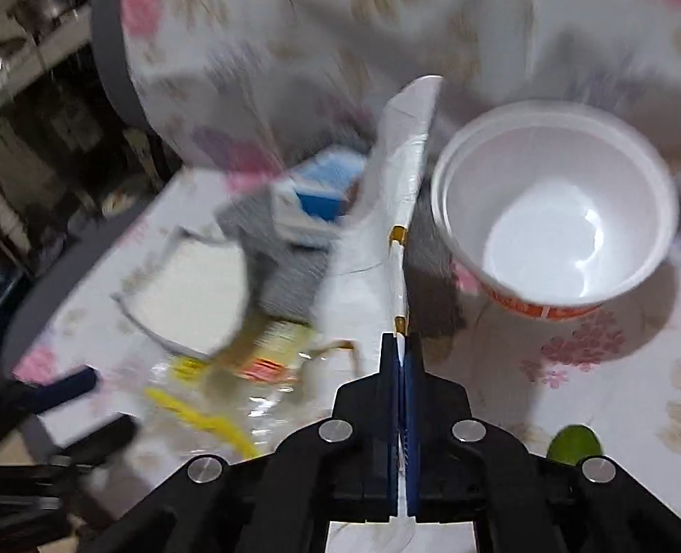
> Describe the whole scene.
A black gripper with its jaws together holds a thin white item upright over a surface covered in floral-patterned cloth. An empty white bowl sits on the right with a small green object below it, and on the left are a grey cloth, a blue and white item, a white piece with a dark edge and some clear plastic packaging with yellow parts. Part of another dark mechanism shows at the left edge, with a dim, cluttered area beyond the cloth.
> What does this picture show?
It shows a black gripper holding a thin white item above a floral cloth scattered with a bowl, packaging and other small things.
> how far the point at (302, 401) from the white foam bowl at (557, 210)
21.9 centimeters.
> depth of the white foam bowl at (557, 210)
27.2 centimeters.
